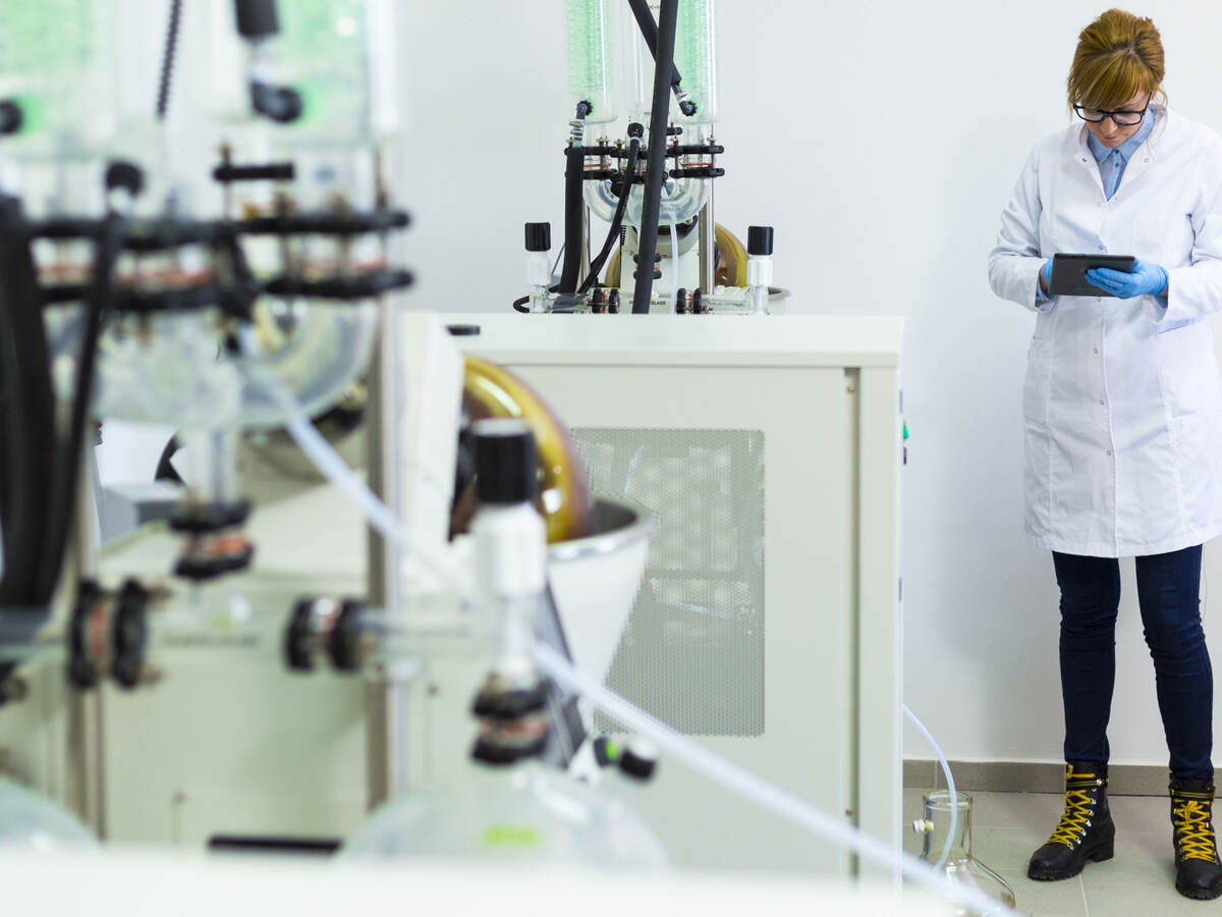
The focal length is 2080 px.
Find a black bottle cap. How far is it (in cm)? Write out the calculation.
Position in the image: (505, 463)
Opposite edges: (501, 418), (508, 503)
Size in pixels = sqrt((508 - 501)^2 + (503 - 418)^2) = 85 px
True size ≈ 6.4 cm
Distance from the camera = focal length * true size / size in pixels = 2080 * 6.4 / 85 = 156.6 cm
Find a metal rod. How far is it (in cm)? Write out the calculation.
Position in the image: (385, 550)
Opposite edges: (380, 154), (385, 800)
Size in pixels = sqrt((385 - 380)^2 + (800 - 154)^2) = 646 px
True size ≈ 53.0 cm
Distance from the camera = focal length * true size / size in pixels = 2080 * 53.0 / 646 = 170.7 cm
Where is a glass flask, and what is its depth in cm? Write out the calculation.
Position in the image: (511, 821)
Opposite edges: (369, 819), (648, 826)
Size in pixels = sqrt((648 - 369)^2 + (826 - 819)^2) = 279 px
True size ≈ 21.6 cm
Distance from the camera = focal length * true size / size in pixels = 2080 * 21.6 / 279 = 161.0 cm
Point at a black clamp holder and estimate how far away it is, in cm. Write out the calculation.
Position in the image: (108, 635)
Opposite edges: (96, 686), (126, 581)
Size in pixels = sqrt((126 - 96)^2 + (686 - 581)^2) = 109 px
True size ≈ 8.4 cm
Distance from the camera = focal length * true size / size in pixels = 2080 * 8.4 / 109 = 160.3 cm
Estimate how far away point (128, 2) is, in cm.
167.7
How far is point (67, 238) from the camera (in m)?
1.613
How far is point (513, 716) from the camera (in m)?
1.538
